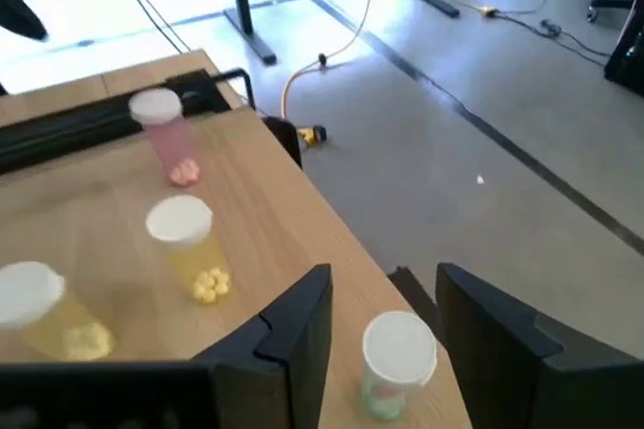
<question>In a swap of the pink bottle seen at (154, 104) and the white cap seen at (19, 291), is the white cap seen at (19, 291)'s trip across the image toward the right or left?</question>
<answer>Right.</answer>
<question>Hooking the white cap seen at (19, 291) and towing it rightward across the picture would take it which way, away from the centre or toward the centre?</question>
<answer>Toward the centre.</answer>
<question>Suppose the image is cut down the middle and the two halves trade places. Would the pink bottle seen at (154, 104) then sit in the left-hand half?</question>
<answer>No.</answer>
